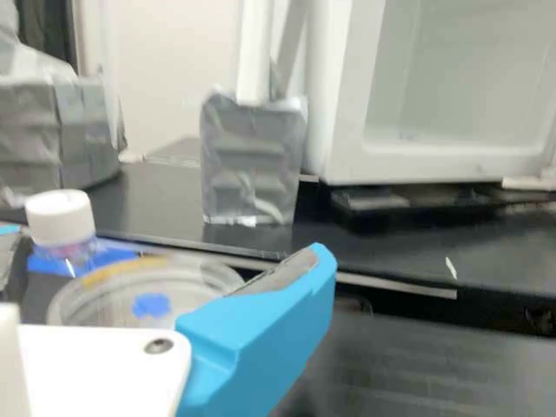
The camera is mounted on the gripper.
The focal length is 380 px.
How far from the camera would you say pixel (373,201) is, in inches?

From the viewpoint of this photo, pixel (373,201) is 14.4 inches away.

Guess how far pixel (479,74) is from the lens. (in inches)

Pixel (479,74) has a depth from the camera of 20.4 inches.

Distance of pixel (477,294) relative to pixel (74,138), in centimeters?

Going straight from pixel (74,138) to pixel (477,294) covers 39.7 centimeters.

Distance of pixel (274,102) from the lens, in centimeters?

The estimated depth of pixel (274,102) from the camera is 33.2 centimeters.

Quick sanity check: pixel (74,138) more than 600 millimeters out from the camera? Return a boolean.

false

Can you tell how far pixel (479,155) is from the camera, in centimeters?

Measured from the camera, pixel (479,155) is 43.5 centimeters away.

